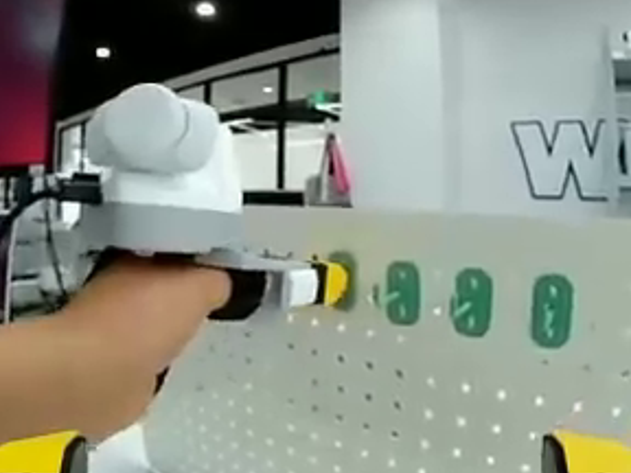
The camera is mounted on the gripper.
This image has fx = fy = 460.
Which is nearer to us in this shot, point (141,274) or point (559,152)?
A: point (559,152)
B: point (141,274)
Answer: B
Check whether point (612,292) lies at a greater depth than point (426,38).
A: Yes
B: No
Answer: B
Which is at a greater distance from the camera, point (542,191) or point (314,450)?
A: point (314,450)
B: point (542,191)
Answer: B
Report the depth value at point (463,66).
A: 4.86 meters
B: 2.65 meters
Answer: B
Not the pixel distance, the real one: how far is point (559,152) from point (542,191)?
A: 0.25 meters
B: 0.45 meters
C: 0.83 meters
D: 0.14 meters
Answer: A
